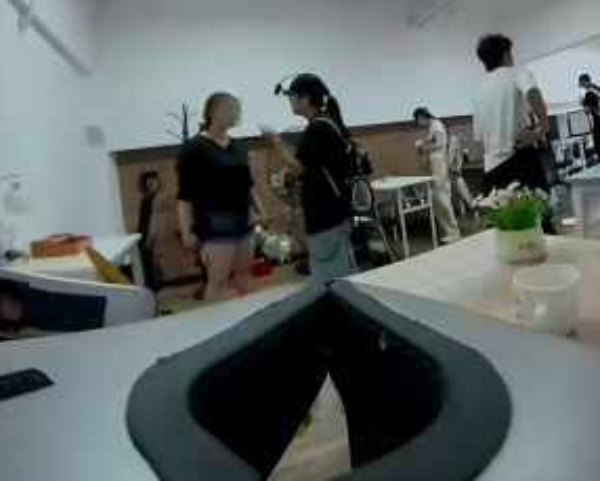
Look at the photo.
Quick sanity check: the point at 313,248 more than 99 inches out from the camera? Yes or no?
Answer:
No.
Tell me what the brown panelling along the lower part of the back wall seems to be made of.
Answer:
Wood, by the look of it
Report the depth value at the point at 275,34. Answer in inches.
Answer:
111.7
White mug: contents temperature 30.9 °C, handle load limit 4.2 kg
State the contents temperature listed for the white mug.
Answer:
30.9 °C
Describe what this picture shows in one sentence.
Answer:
A gripper's dark jaws are in the foreground of a bright room with pale tables, a potted plant and a white mug, while several people stand in the background, some wearing caps and backpacks.
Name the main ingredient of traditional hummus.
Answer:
Chickpeas
